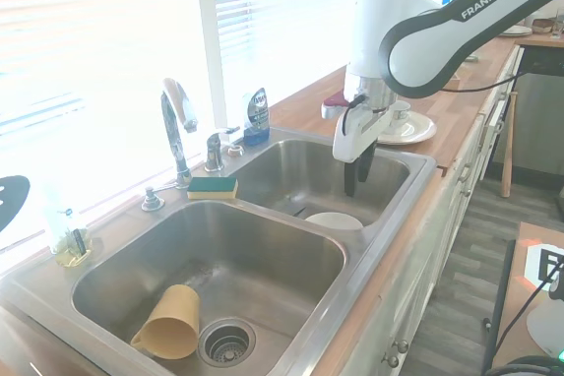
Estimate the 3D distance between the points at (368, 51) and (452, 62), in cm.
14.9
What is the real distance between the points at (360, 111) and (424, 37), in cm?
16.5
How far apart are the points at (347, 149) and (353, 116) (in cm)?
5.1
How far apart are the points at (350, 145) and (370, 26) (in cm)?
17.4
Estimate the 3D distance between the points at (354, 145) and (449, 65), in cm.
18.4
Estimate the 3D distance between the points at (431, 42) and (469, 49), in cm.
4.4
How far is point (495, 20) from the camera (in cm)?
43.5
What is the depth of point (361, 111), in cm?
61.5
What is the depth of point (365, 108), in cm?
62.6
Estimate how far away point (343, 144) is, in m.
0.61
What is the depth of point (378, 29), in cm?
56.1
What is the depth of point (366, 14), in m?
0.56
